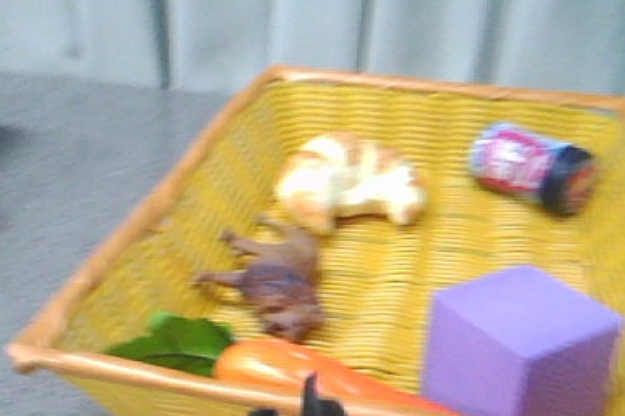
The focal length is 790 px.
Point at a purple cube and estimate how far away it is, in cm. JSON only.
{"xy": [518, 346], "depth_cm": 32.0}
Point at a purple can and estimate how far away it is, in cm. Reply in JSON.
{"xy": [534, 164], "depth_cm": 54.2}
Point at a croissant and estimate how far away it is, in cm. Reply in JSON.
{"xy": [347, 180], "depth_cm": 52.9}
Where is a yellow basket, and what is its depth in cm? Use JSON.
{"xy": [175, 413], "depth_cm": 31.9}
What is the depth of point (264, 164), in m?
0.583
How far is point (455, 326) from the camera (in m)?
0.344
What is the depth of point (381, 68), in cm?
73.8
